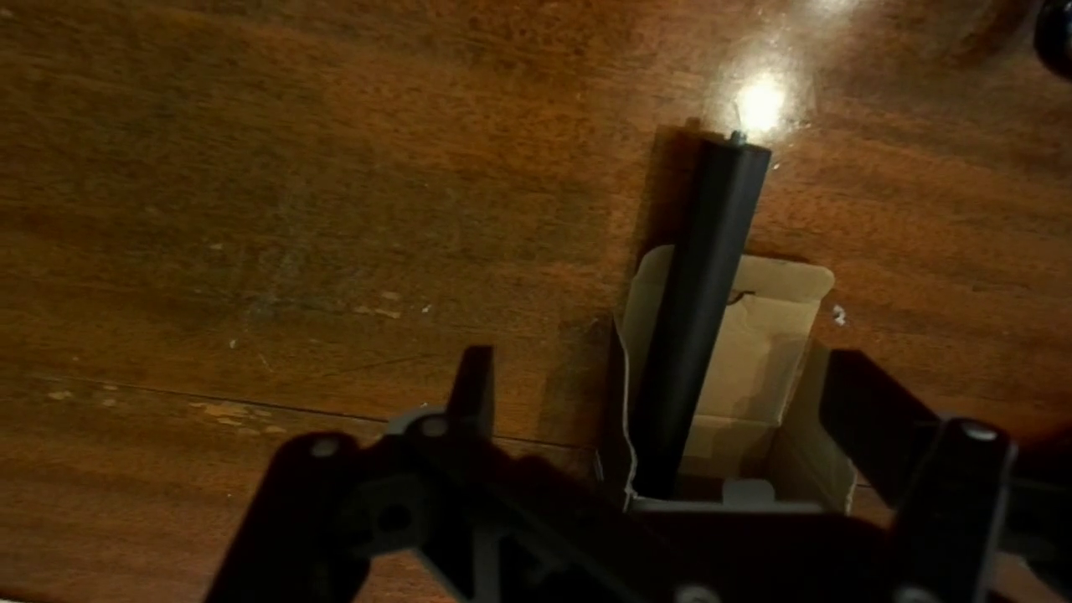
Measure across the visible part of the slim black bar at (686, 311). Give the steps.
Physical size ~ 2.4 cm
Endpoints: (660, 304), (721, 322)
Size in the image = sqrt((721 - 660)**2 + (322 - 304)**2) = 64 px
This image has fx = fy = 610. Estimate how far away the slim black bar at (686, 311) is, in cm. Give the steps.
Distance = focal length * physical size / size in the image = 610 * 2.4 / 64 = 22.9 cm
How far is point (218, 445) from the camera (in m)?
0.292
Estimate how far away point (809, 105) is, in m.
0.242
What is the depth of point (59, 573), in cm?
32.0
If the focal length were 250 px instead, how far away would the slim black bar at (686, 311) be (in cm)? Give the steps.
Distance = focal length * physical size / size in the image = 250 * 2.4 / 64 = 9.4 cm
